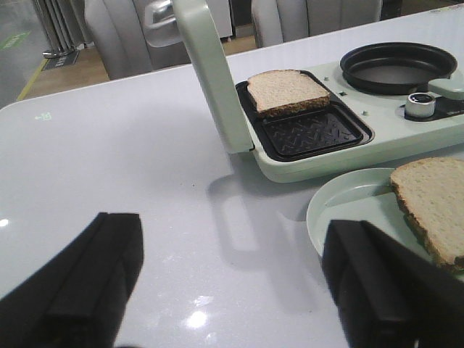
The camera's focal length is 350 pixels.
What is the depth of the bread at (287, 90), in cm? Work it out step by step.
Actual size: about 10.5 cm
Edges: (251, 97), (319, 85)
Size in the image = sqrt((319 - 251)^2 + (97 - 85)^2) = 69 px
Depth = focal length * actual size / size in the image = 350 * 10.5 / 69 = 53.3 cm
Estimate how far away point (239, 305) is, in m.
0.347
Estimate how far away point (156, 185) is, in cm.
51.4
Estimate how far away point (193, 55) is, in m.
0.329
